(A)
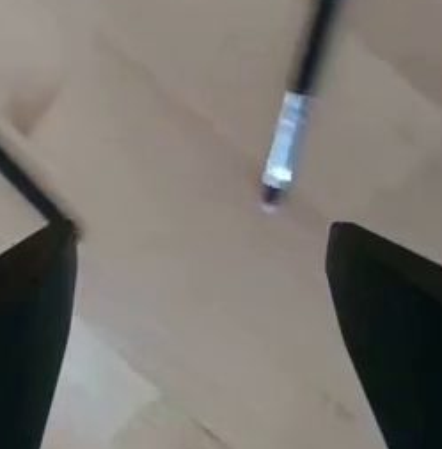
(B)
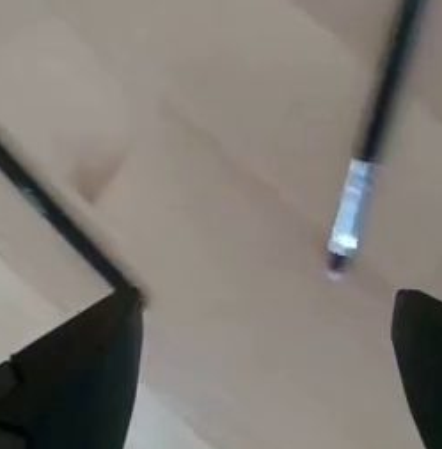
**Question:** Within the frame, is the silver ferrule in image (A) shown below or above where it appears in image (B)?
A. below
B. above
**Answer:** B

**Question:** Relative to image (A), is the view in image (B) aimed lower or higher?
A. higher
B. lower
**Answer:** A

